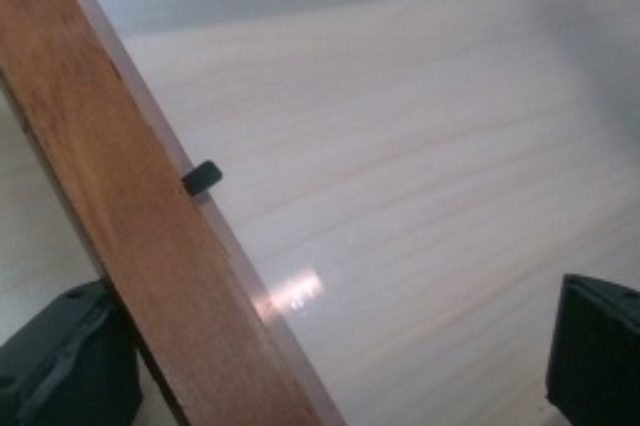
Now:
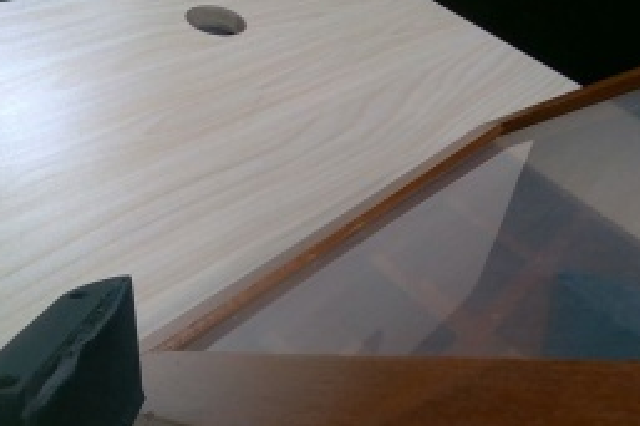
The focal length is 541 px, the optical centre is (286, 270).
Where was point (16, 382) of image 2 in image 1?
on the gripper
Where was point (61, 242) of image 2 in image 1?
[259, 206]
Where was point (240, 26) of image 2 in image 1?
out of view
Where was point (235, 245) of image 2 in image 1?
[510, 275]
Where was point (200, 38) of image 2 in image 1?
out of view
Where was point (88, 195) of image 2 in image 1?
[302, 121]
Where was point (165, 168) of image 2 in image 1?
[413, 101]
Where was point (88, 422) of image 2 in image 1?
on the gripper
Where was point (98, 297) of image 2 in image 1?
on the gripper
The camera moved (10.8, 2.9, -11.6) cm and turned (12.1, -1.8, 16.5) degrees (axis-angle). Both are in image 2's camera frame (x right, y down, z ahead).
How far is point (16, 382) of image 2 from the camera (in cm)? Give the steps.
Match in image 1: it moves with the camera, so can't triangulate
Depth ≈ 6.5 cm
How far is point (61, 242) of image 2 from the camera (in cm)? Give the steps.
Match in image 1: (259, 206)
Lens distortion: small
Without the rotation = (259, 206) rotated by (-12.1, 1.8, -16.5) degrees = (275, 327)
Shift in x = 275 − 61 = 214 px
Pixels from centre = 275 − 286 = -11 px
Depth = (focal length × move right − pixels from centre × move ahead) ÷ shift = (541 × 10.8 − (-11) × (-11.6)) ÷ 214 = (5842.8 − 127.6) ÷ 214 = 5715.2 ÷ 214 = 26.7 cm
